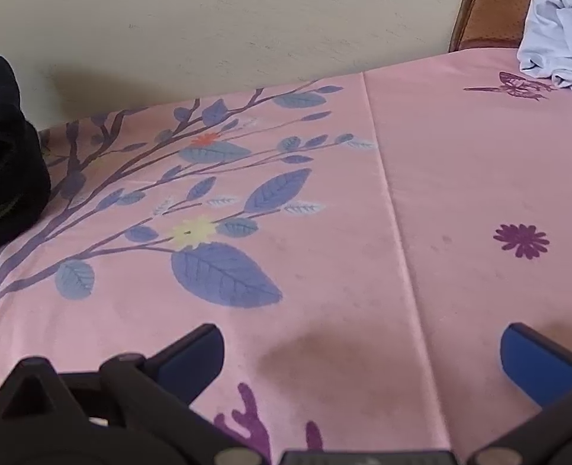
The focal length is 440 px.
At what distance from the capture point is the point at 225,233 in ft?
0.764

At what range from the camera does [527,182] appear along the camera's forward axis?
0.691 feet

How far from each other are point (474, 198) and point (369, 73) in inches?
9.09

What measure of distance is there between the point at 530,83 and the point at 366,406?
0.298m

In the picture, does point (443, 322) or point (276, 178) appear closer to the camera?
point (443, 322)

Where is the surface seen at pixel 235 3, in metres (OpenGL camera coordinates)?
(-0.055, 0.213, -0.376)

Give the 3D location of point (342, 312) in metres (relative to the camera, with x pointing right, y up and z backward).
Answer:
(0.022, -0.032, -0.174)

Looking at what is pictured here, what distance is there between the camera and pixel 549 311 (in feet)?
0.483

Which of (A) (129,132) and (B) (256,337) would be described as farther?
(A) (129,132)

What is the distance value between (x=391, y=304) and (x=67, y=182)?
30.3 cm

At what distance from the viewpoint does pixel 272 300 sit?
0.616 feet

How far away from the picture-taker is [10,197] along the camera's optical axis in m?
0.290

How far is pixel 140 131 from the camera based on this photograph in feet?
1.314

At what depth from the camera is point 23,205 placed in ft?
0.977

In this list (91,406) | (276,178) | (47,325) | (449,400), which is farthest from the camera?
(276,178)

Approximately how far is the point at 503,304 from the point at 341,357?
0.218 ft

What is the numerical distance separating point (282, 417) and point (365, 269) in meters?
0.075

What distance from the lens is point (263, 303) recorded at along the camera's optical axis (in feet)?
0.614

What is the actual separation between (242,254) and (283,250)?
21mm

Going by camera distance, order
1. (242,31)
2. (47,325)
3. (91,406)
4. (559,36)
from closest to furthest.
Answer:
(91,406) < (47,325) < (559,36) < (242,31)

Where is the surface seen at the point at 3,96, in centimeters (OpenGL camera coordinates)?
(-22.5, 10.0, -28.0)

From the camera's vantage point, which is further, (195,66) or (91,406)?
(195,66)

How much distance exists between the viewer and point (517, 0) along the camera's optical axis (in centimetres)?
34.4
